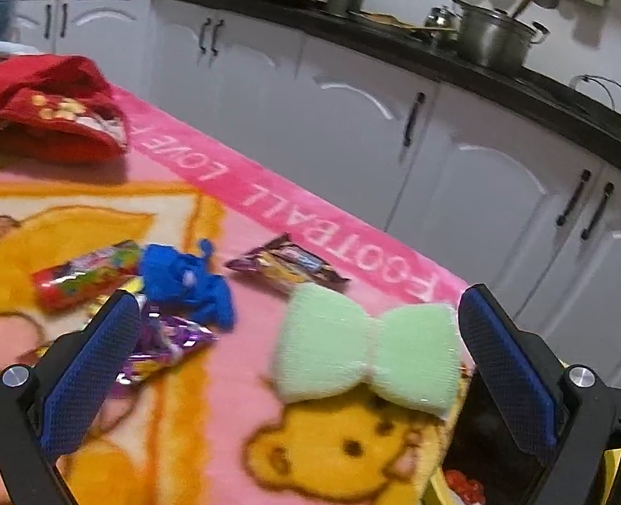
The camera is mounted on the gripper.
What distance is the spot at (95, 123) from the camera at?
A: 52.6 cm
B: 34.8 cm
Answer: B: 34.8 cm
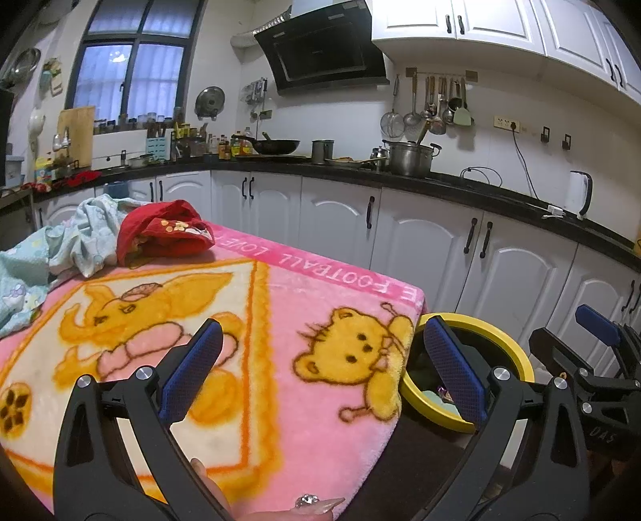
What distance is the spot at (315, 364) from the camera at?
A: 41.5 cm
B: 26.3 cm
Answer: B: 26.3 cm
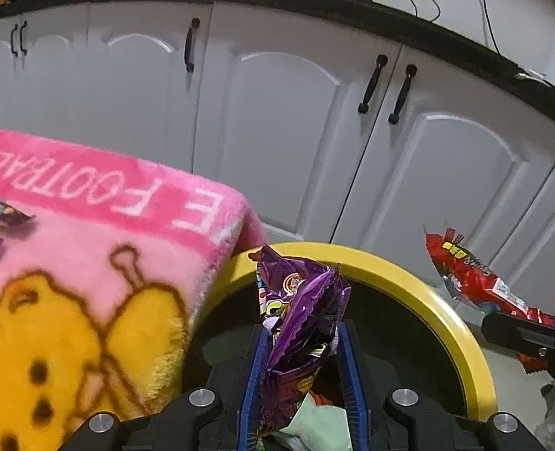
What distance is the spot at (110, 197) from the camera at?
A: 70.1 cm
B: 41.4 cm
C: 14.5 cm
D: 24.5 cm
Answer: D: 24.5 cm
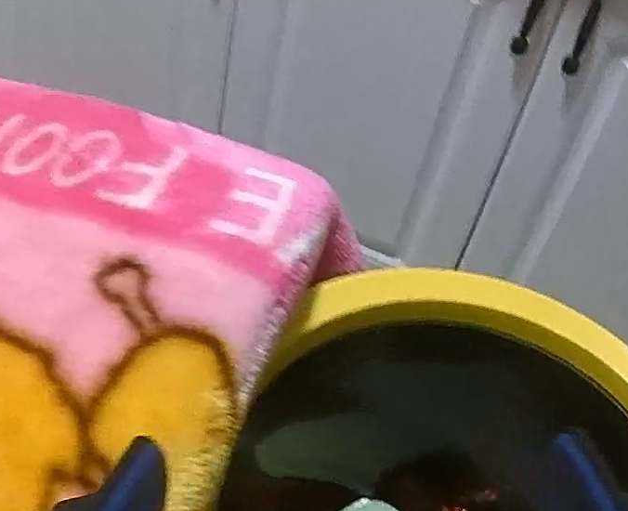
What distance is the spot at (394, 53) from the camera at?
A: 225.0 cm
B: 122.2 cm
C: 66.3 cm
D: 36.0 cm
Answer: C: 66.3 cm
